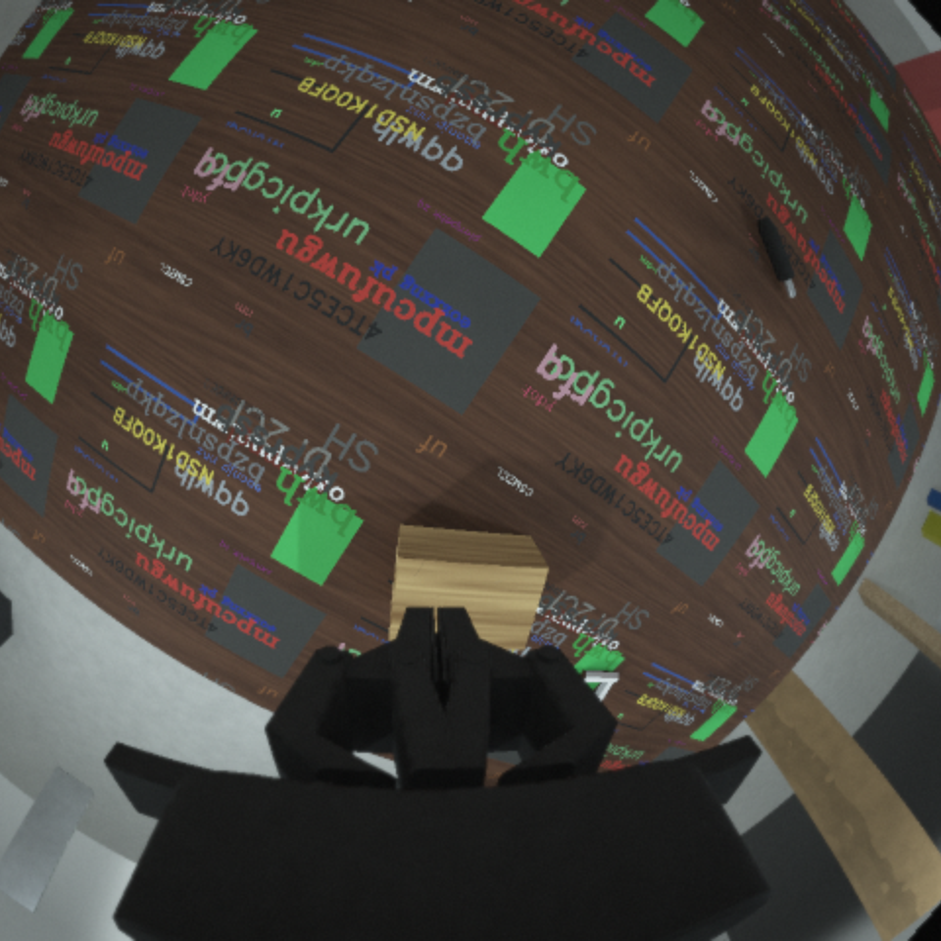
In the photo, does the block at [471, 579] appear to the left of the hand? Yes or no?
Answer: no
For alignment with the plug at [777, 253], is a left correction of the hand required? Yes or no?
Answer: no
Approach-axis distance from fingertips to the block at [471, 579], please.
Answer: about 0.060 m
